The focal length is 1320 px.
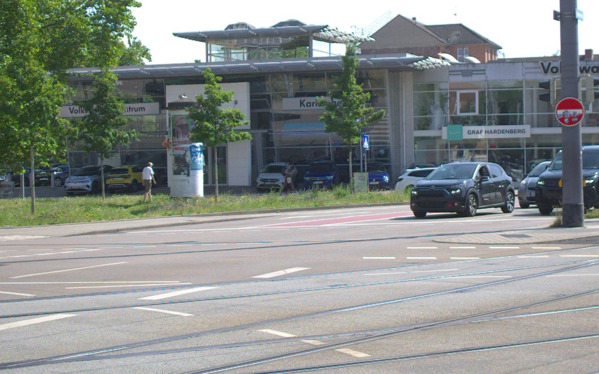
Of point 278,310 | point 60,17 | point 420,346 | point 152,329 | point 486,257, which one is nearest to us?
point 420,346

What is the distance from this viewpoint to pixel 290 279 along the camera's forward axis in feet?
57.8

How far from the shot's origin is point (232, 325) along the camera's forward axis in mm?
12715

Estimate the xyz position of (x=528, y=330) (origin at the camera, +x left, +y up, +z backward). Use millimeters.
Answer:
(-2082, -1294, -11975)

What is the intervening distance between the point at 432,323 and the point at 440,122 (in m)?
66.0

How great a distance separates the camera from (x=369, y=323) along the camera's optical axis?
41.6 ft

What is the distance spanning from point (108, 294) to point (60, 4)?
127 ft

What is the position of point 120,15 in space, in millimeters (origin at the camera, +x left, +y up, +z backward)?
(7602, 7269, -55890)

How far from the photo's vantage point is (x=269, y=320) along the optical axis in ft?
42.9

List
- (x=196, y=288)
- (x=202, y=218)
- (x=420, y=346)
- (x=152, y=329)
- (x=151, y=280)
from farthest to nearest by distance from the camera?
1. (x=202, y=218)
2. (x=151, y=280)
3. (x=196, y=288)
4. (x=152, y=329)
5. (x=420, y=346)

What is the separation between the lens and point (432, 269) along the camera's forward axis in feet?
61.3

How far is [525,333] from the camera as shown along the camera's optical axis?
462 inches

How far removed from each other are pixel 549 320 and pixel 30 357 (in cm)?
503

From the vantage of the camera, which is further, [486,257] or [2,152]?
[2,152]

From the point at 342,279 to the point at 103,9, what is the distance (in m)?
40.8

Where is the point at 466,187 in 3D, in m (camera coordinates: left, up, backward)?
(-4.43, 0.00, -35.05)

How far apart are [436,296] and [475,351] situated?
4442mm

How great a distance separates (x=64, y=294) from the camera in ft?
51.9

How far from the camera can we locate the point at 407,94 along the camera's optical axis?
78.5m

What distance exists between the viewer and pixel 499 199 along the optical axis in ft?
118

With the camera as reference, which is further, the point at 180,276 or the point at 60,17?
the point at 60,17

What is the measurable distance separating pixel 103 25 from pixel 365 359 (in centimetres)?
4520

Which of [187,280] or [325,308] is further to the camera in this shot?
[187,280]
